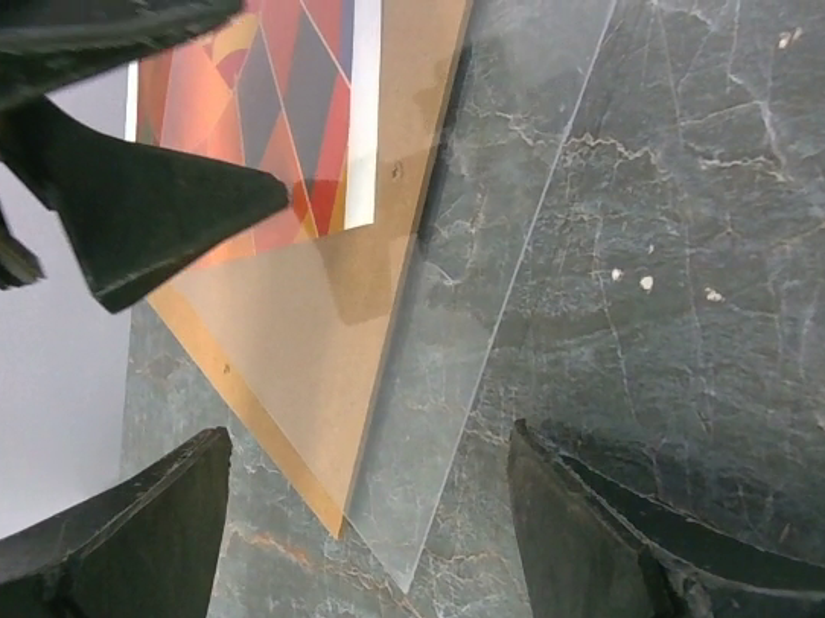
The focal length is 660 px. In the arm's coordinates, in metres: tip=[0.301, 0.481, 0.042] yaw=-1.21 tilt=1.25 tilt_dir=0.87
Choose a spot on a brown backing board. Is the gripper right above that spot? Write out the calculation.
Brown backing board: at (277, 318)
Spot straight below the gripper: (473, 439)
Error right in the picture ~ -0.099 m
Error up in the picture ~ 0.044 m
Picture right, in the arm's axes = (cos(yaw), sin(yaw)) = (cos(-1.21), sin(-1.21)) = (0.353, -0.936)
Picture up, in the arm's axes = (-sin(yaw), cos(yaw)) = (0.936, 0.353)
Move = error right * picture right + error up * picture up = -0.099 * (0.353, -0.936) + 0.044 * (0.936, 0.353) = (0.006, 0.108) m
Goal = tip + move = (0.301, 0.481) + (0.006, 0.108) = (0.307, 0.589) m
Length of the move = sqrt(0.006**2 + 0.108**2) = 0.108 m
Lined up (within 0.02 m)? 0.108 >= 0.02, so no
